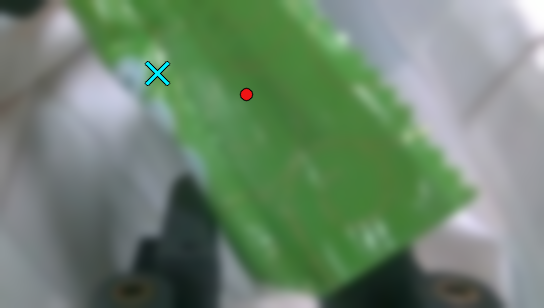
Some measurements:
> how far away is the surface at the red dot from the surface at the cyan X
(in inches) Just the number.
0.7
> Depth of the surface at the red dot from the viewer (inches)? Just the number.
3.1
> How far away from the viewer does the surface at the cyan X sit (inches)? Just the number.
3.4
